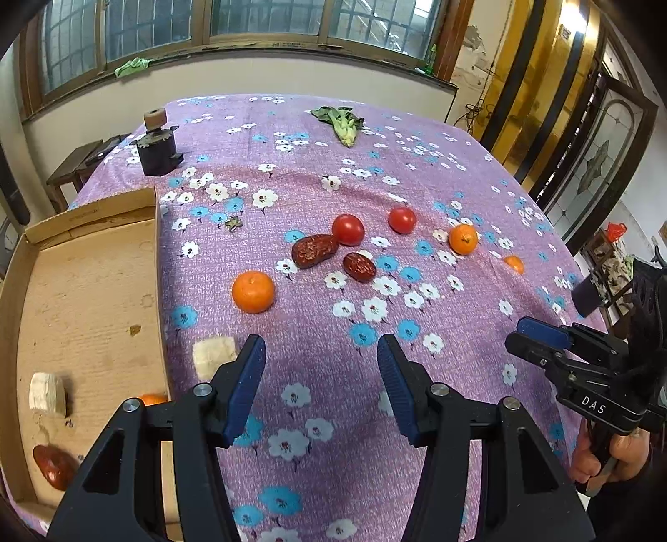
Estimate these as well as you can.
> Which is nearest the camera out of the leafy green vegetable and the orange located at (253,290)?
orange
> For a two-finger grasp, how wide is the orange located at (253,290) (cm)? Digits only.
3.3
